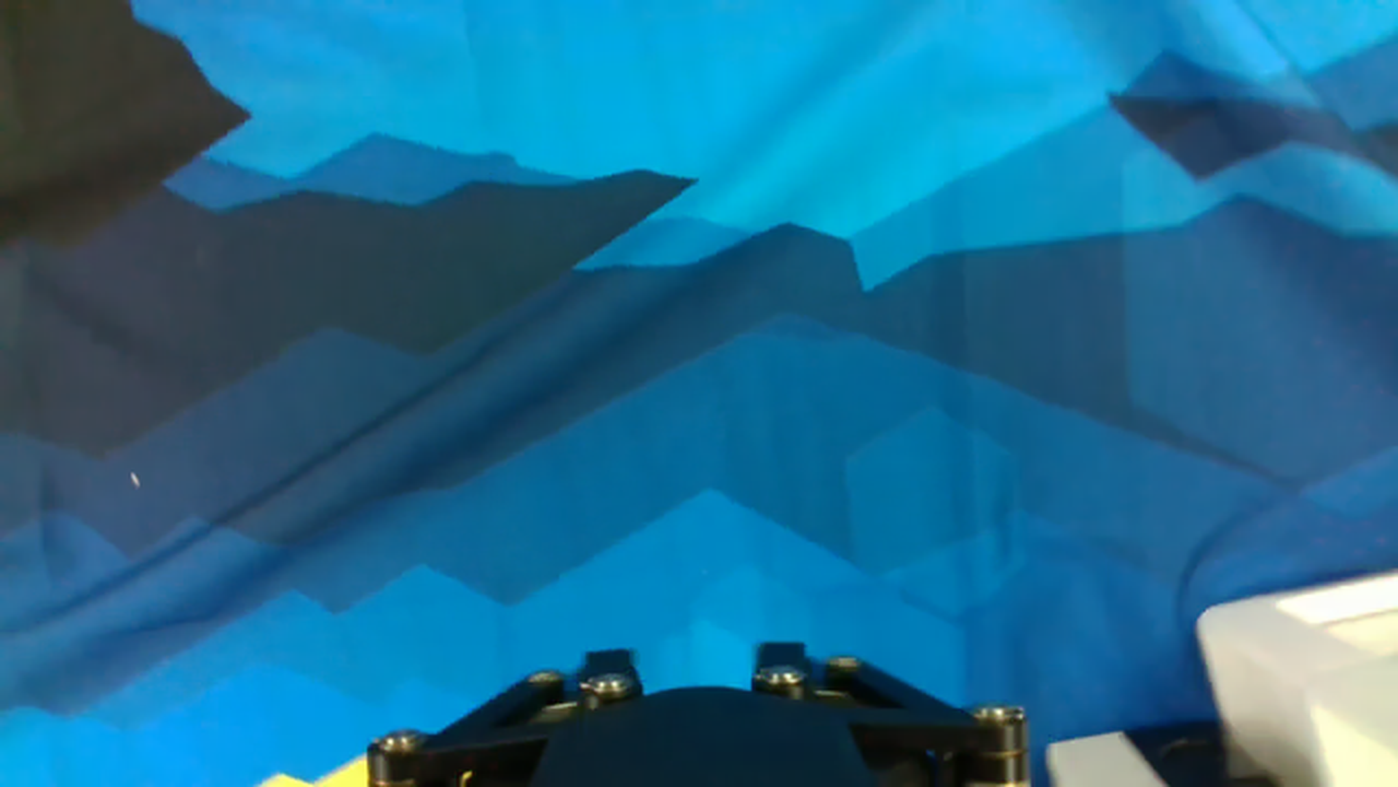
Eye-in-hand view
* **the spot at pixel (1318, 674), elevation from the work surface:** 8.4 centimetres.
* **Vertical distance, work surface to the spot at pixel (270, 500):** 0.0 centimetres.
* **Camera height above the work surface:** 43.7 centimetres.
